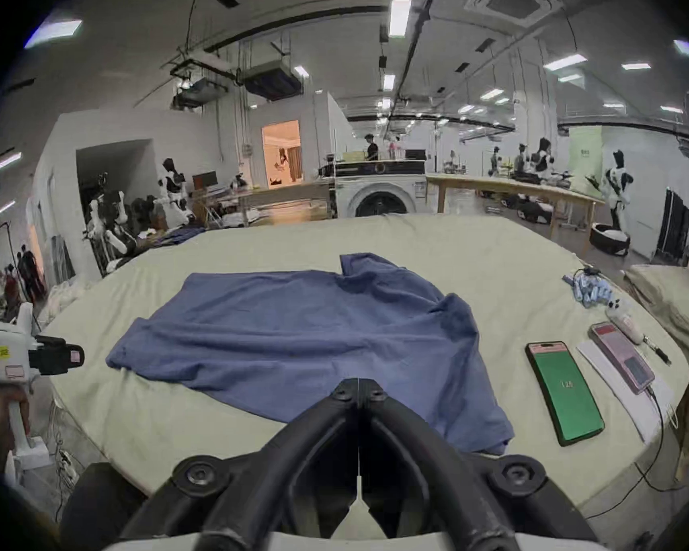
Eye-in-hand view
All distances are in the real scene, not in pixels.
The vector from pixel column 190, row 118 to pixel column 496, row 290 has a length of 681.2 centimetres.
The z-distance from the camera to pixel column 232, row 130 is 482.0 centimetres.
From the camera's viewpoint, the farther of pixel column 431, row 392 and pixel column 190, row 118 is pixel column 190, row 118.
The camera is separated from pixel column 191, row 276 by 53.7 centimetres.
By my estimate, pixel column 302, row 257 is 63.3 centimetres from the camera.
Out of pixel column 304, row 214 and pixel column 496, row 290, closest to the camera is pixel column 496, row 290.
